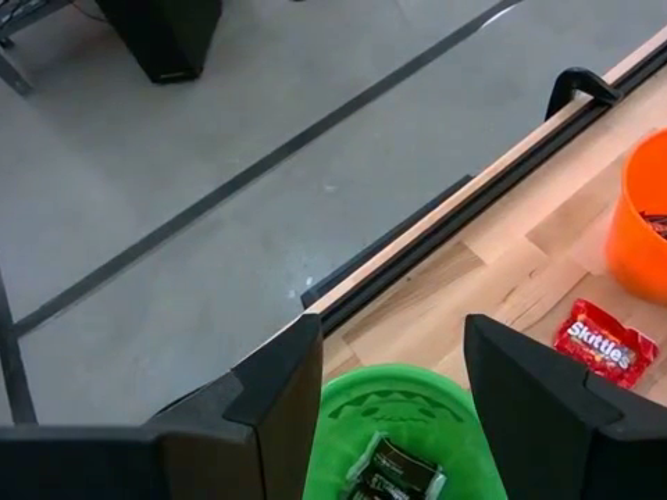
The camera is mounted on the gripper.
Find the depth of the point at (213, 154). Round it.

Approximately 1.95 meters.

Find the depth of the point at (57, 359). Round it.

Approximately 1.59 meters.

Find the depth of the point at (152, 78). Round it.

Approximately 2.28 meters.

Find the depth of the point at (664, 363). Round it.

Approximately 0.39 meters.

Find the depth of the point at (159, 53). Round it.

Approximately 2.13 meters.

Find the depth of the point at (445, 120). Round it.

Approximately 1.75 meters.

